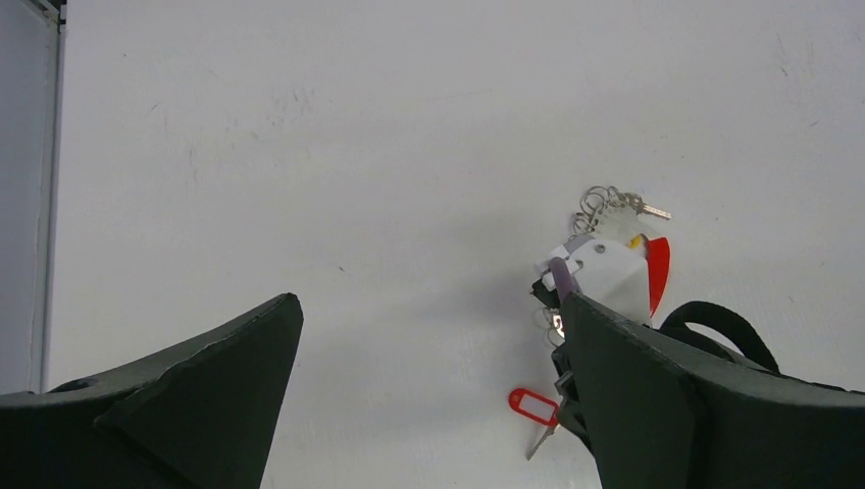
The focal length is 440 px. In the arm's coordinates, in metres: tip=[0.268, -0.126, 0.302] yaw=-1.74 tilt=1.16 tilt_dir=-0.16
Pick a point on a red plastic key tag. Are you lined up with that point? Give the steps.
Red plastic key tag: pixel (529, 402)
Spot straight below the gripper: (440, 351)
Offset right in the picture ≈ 0.082 m
Offset up in the picture ≈ -0.047 m
Picture right, in the arm's axes = (cos(yaw), sin(yaw)) = (cos(-1.74), sin(-1.74)) = (-0.168, -0.986)
Picture up, in the arm's axes = (-sin(yaw), cos(yaw)) = (0.986, -0.168)
Move = offset right × picture right + offset up × picture up = 0.082 × (-0.168, -0.986) + (-0.047) × (0.986, -0.168) = (-0.060, -0.073) m
Target = tip + move = (0.268, -0.126) + (-0.060, -0.073) = (0.208, -0.199) m
Length of the move = √((-0.060)² + (-0.073)²) = 0.094 m
Lined up (within 0.02 m)? 0.094 ≥ 0.02, so no
